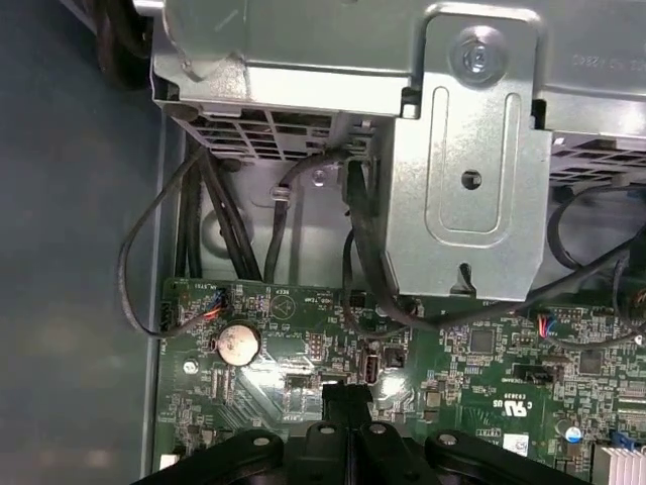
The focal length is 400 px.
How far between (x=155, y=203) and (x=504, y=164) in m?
0.139

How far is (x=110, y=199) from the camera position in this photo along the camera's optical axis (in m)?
0.147

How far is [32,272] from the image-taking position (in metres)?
0.108

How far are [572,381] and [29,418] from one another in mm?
236

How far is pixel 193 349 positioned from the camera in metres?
0.203

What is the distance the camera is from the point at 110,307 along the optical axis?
0.154m

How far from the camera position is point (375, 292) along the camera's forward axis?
0.136 metres

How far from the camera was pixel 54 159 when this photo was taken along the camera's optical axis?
11.3 centimetres

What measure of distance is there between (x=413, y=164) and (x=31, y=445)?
0.453 ft

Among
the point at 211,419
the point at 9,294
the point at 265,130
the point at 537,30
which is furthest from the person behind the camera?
the point at 211,419

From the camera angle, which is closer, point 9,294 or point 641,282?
point 9,294

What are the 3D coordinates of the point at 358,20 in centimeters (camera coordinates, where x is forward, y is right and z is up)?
(11.5, 1.0, 6.6)

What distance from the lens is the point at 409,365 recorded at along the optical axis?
8.11 inches

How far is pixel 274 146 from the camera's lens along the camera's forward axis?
17.7 centimetres

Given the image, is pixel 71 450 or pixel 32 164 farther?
pixel 71 450

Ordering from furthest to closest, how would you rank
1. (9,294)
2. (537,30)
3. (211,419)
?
(211,419), (537,30), (9,294)

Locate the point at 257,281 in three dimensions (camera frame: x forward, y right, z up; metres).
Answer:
(0.213, -0.035, -0.018)

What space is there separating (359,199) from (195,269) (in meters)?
0.116

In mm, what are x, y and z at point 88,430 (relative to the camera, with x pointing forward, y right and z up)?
(144, -86, -67)

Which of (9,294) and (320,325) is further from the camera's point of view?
(320,325)

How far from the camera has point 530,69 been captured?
120 millimetres

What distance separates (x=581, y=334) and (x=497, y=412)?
0.061 meters

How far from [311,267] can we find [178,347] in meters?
0.080
